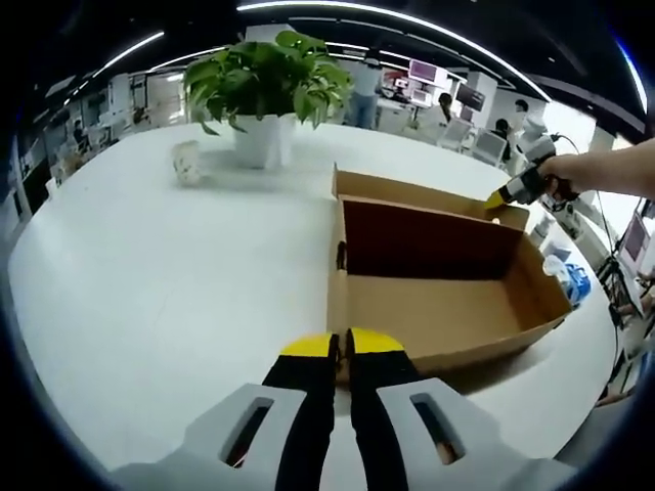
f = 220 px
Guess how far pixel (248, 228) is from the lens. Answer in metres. 0.296 m
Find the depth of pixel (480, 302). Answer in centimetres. 24.1 cm
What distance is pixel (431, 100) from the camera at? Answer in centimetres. 266.7 cm
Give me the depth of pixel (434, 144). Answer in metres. 2.176 m
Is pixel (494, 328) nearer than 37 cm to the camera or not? yep
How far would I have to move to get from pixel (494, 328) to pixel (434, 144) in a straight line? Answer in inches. 97.8 in
